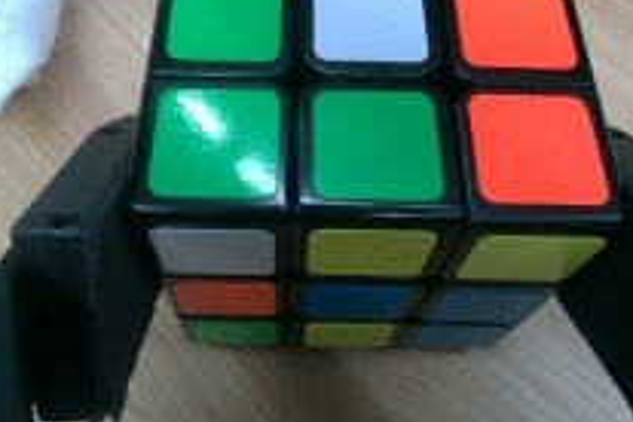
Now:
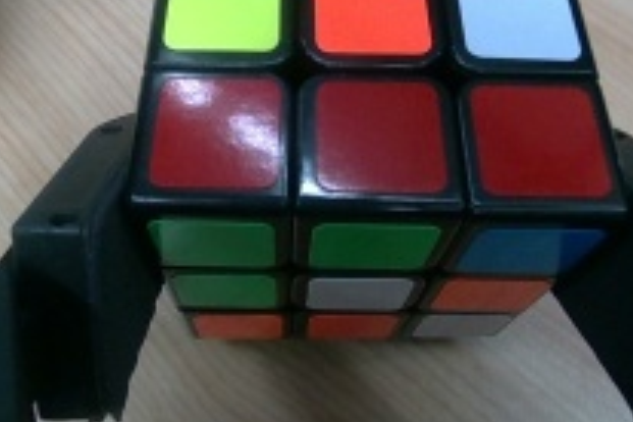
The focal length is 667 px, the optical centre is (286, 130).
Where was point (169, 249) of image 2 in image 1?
on the gripper
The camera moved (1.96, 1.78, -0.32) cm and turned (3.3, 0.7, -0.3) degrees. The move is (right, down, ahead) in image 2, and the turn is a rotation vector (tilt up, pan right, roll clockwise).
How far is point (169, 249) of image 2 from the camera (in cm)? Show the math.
Same point in image 1: it moves with the camera, so can't triangulate
Depth by eye: about 7.2 cm
